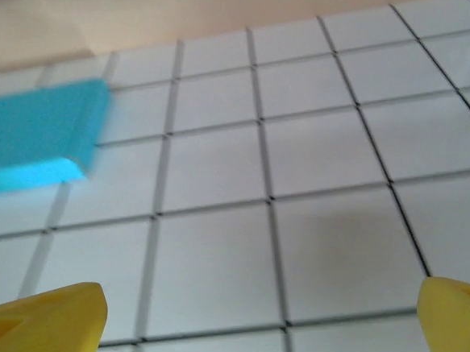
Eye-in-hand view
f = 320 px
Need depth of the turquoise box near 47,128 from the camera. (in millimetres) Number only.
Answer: 328
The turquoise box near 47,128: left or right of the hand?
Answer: left
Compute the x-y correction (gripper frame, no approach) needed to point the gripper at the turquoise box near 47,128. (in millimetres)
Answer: 216 left, 25 down
